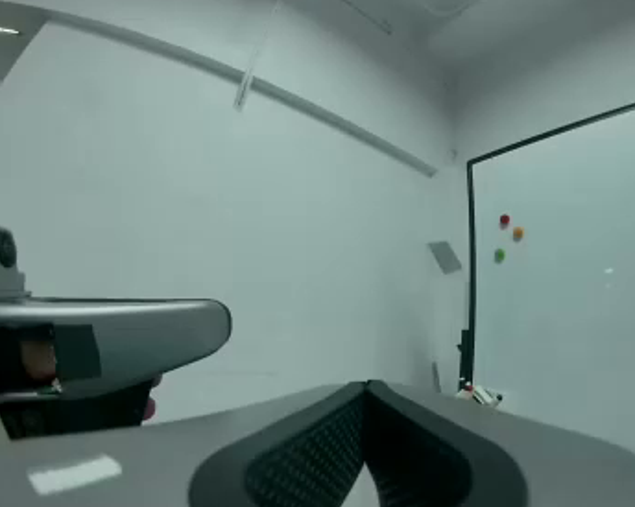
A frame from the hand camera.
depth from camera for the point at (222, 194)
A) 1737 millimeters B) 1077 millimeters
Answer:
B) 1077 millimeters
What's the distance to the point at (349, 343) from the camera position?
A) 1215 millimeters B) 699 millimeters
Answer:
A) 1215 millimeters
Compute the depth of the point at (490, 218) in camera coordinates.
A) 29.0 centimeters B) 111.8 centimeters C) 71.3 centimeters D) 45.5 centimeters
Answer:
C) 71.3 centimeters
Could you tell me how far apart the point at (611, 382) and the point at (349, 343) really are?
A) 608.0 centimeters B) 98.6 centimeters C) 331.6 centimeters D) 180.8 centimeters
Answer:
B) 98.6 centimeters
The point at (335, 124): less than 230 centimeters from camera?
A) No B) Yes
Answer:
B) Yes
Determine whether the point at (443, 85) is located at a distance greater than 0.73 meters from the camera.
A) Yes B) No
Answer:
A) Yes
